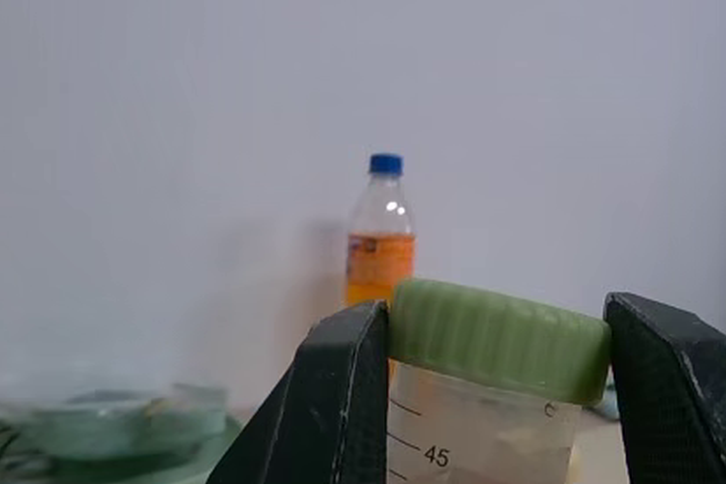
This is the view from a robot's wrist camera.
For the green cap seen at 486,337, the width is 1.3 centimetres.
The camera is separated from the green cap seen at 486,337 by 10.0 centimetres.
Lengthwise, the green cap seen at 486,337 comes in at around 3.4 centimetres.
